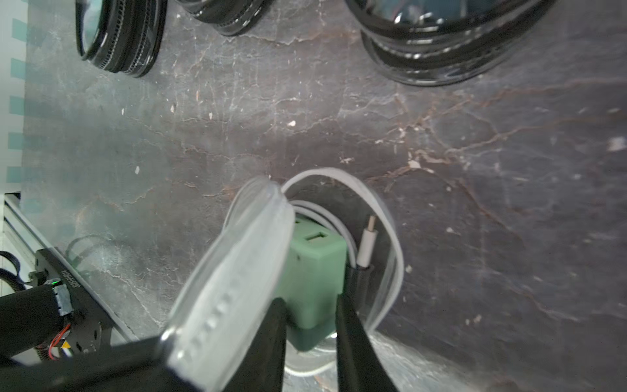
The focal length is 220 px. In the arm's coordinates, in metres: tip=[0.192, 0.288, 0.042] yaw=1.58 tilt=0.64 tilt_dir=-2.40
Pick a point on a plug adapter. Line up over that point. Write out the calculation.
Plug adapter: at (313, 268)
Spot straight below the gripper: (309, 315)
Gap right in the picture: about 0.005 m
Gap up in the picture: about 0.021 m
Picture right, in the arm's axes = (cos(yaw), sin(yaw)) = (cos(1.58), sin(1.58)) = (-0.009, 1.000)
Picture up, in the arm's axes = (-sin(yaw), cos(yaw)) = (-1.000, -0.009)
Move = gap right * picture right + gap up * picture up = 0.005 * (-0.009, 1.000) + 0.021 * (-1.000, -0.009) = (-0.021, 0.005) m
New position = tip + move = (0.192, 0.288) + (-0.021, 0.005) = (0.171, 0.293) m
Distance to move = sqrt((-0.021)^2 + 0.005^2) = 0.022 m
Lined up to begin with (within 0.02 m)? 0.022 >= 0.02, so no
